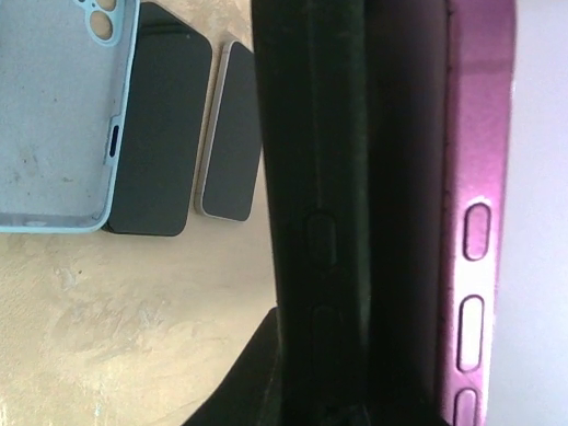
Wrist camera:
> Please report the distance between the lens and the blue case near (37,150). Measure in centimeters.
About 21.3 cm.
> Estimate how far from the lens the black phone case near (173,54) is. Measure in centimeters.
Depth: 28.7 cm.
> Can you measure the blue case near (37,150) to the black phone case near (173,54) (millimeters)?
Close to 112 mm.
